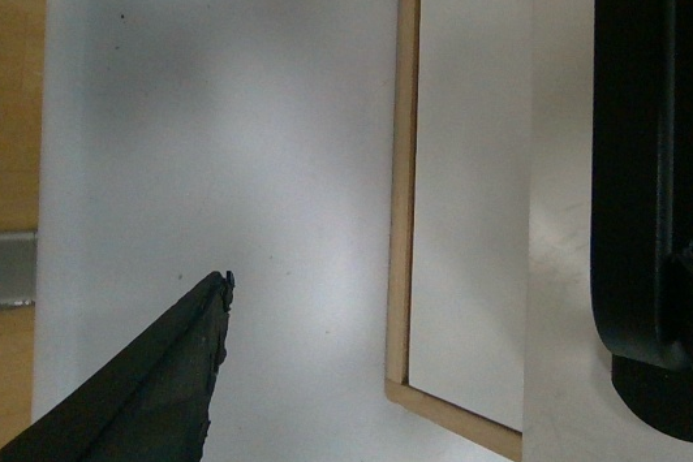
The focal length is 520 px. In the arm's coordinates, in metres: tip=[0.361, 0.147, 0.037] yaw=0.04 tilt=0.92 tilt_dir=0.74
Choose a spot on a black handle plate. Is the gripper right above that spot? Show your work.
Black handle plate: at (671, 102)
Spot straight below the gripper: (137, 216)
Offset right in the picture ≈ 0.020 m
Offset up in the picture ≈ 0.033 m
Picture right, in the arm's axes = (cos(yaw), sin(yaw)) = (cos(0.04), sin(0.04)) = (0.999, 0.040)
Picture up, in the arm's axes = (-sin(yaw), cos(yaw)) = (-0.040, 0.999)
Move = offset right × picture right + offset up × picture up = 0.020 × (0.999, 0.040) + 0.033 × (-0.040, 0.999) = (0.019, 0.034) m
Target = tip + move = (0.361, 0.147) + (0.019, 0.034) = (0.380, 0.181) m
Length of the move = √(0.019² + 0.034²) = 0.039 m
Lined up (within 0.02 m)? 0.039 ≥ 0.02, so no
